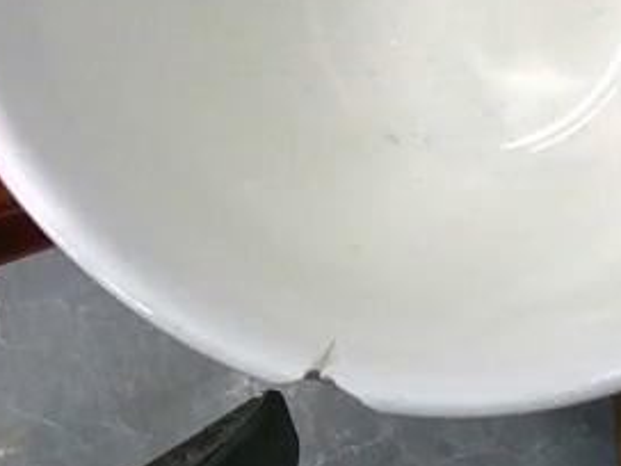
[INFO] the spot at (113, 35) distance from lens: 12 cm
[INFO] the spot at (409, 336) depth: 11 cm
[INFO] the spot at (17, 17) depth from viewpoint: 11 cm
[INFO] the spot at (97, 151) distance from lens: 11 cm
